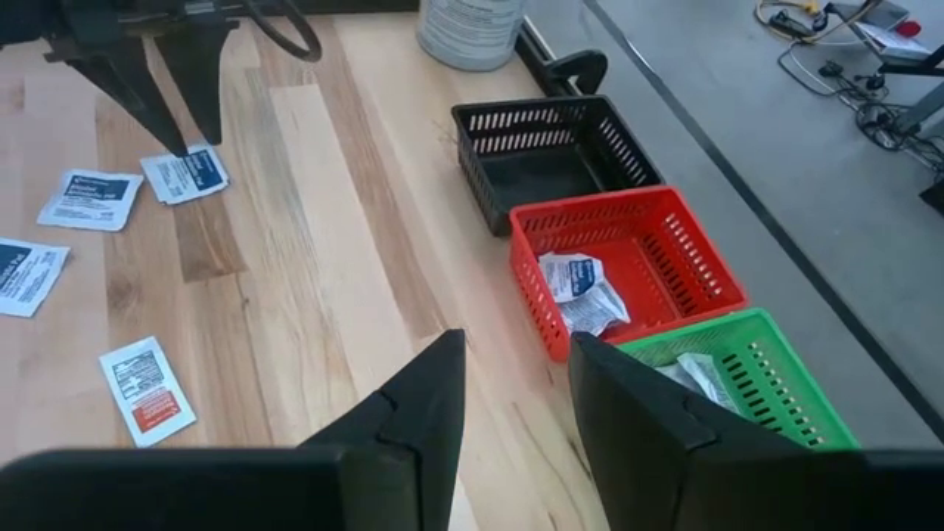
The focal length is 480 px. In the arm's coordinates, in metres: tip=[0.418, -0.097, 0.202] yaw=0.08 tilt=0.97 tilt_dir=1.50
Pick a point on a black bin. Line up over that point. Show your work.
Black bin: at (549, 148)
Where the gripper would land: (414, 495)
Gap right in the picture ~ 0.106 m
Gap up in the picture ~ 0.306 m
Picture right, in the arm's axes = (cos(yaw), sin(yaw)) = (cos(0.08), sin(0.08)) = (0.997, 0.080)
Picture up, in the arm's axes = (-sin(yaw), cos(yaw)) = (-0.080, 0.997)
Move = gap right * picture right + gap up * picture up = 0.106 * (0.997, 0.080) + 0.306 * (-0.080, 0.997) = (0.081, 0.314) m
Target = tip + move = (0.418, -0.097) + (0.081, 0.314) = (0.499, 0.217) m
Distance to move = sqrt(0.081**2 + 0.314**2) = 0.324 m
Lined up before the move (within 0.02 m)? 0.324 >= 0.02, so no
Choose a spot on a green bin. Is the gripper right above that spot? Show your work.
Green bin: at (772, 385)
Where the gripper would land: (414, 495)
Gap right in the picture ~ 0.245 m
Gap up in the picture ~ 0.074 m
Picture right, in the arm's axes = (cos(yaw), sin(yaw)) = (cos(0.08), sin(0.08)) = (0.997, 0.080)
Picture up, in the arm's axes = (-sin(yaw), cos(yaw)) = (-0.080, 0.997)
Move = gap right * picture right + gap up * picture up = 0.245 * (0.997, 0.080) + 0.074 * (-0.080, 0.997) = (0.238, 0.093) m
Target = tip + move = (0.418, -0.097) + (0.238, 0.093) = (0.656, -0.004) m
Distance to move = sqrt(0.238**2 + 0.093**2) = 0.256 m
Lined up (within 0.02 m)? 0.256 >= 0.02, so no
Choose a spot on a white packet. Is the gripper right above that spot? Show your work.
White packet: at (31, 260)
Where the gripper would land: (414, 495)
Gap right in the picture ~ -0.255 m
Gap up in the picture ~ 0.127 m
Picture right, in the arm's axes = (cos(yaw), sin(yaw)) = (cos(0.08), sin(0.08)) = (0.997, 0.080)
Picture up, in the arm's axes = (-sin(yaw), cos(yaw)) = (-0.080, 0.997)
Move = gap right * picture right + gap up * picture up = -0.255 * (0.997, 0.080) + 0.127 * (-0.080, 0.997) = (-0.264, 0.106) m
Target = tip + move = (0.418, -0.097) + (-0.264, 0.106) = (0.154, 0.009) m
Distance to move = sqrt((-0.264)**2 + 0.106**2) = 0.284 m
Lined up (within 0.02 m)? 0.284 >= 0.02, so no
